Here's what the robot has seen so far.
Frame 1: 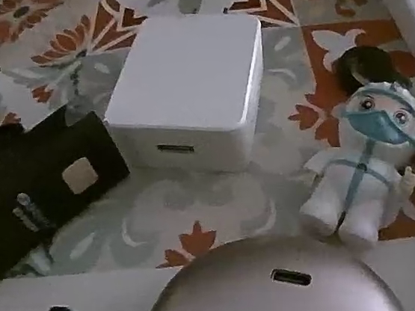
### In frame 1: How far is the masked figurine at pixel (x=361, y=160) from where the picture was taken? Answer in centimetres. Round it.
12

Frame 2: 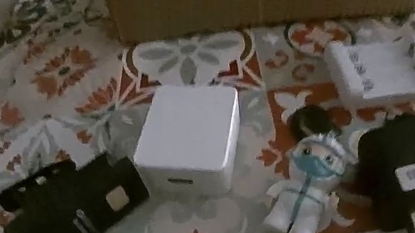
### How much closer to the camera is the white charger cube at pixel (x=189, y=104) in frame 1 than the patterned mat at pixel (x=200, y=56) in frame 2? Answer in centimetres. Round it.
11

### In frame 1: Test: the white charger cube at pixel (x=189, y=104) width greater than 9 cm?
Nope

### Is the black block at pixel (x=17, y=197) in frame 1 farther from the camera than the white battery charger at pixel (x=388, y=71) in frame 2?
Nope

